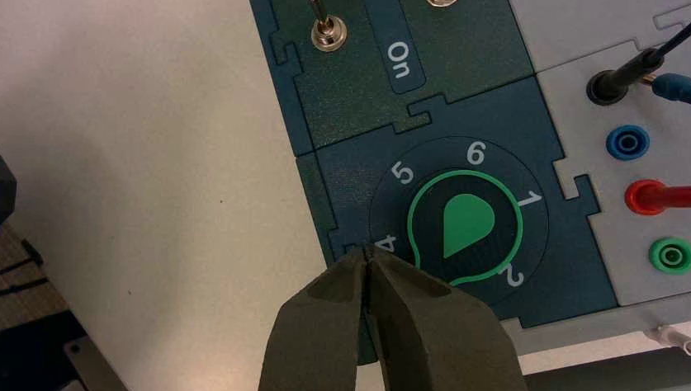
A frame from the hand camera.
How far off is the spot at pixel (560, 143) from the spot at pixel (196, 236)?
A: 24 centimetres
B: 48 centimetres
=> A
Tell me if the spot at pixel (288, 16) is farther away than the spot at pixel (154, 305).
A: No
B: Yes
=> A
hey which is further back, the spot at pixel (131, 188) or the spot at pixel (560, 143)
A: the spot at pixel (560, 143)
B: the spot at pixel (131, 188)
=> B
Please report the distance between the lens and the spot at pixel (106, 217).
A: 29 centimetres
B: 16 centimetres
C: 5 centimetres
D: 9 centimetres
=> A
